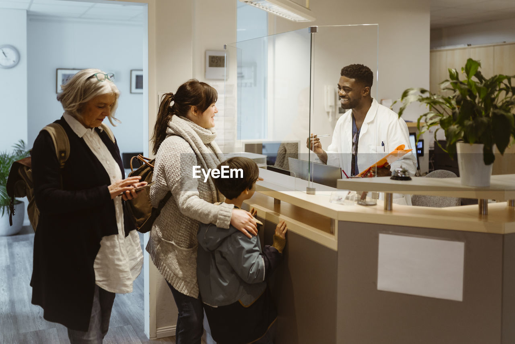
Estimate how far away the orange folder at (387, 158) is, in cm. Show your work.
Edges: (355, 176), (404, 145)
Actual size ≈ 23.3 cm
Apparent size = sqrt((404 - 355)^2 + (176 - 145)^2) = 58 px
Focal length ≈ 460 px
Depth = focal length * actual size / apparent size = 460 * 23.3 / 58 = 184.8 cm
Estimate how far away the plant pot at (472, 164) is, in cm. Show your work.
Edges: (474, 143), (474, 187)
Actual size ≈ 13.9 cm
Apparent size = 187 - 143 = 44 px
Depth = focal length * actual size / apparent size = 460 * 13.9 / 44 = 145.3 cm
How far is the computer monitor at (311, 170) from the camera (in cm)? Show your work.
Edges: (289, 166), (341, 177)
Actual size ≈ 22.2 cm
Apparent size = sqrt((341 - 289)^2 + (177 - 166)^2) = 53 px
Depth = focal length * actual size / apparent size = 460 * 22.2 / 53 = 192.7 cm
